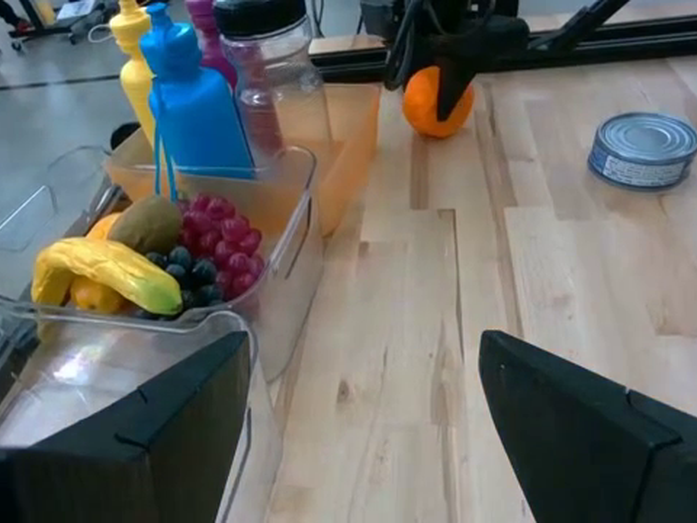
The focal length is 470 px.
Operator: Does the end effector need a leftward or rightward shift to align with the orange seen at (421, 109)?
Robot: That's right.
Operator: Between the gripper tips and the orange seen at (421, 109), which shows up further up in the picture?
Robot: The orange seen at (421, 109) is further up in the picture.
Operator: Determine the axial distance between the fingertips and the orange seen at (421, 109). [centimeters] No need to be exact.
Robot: 42 cm in the pointing direction.
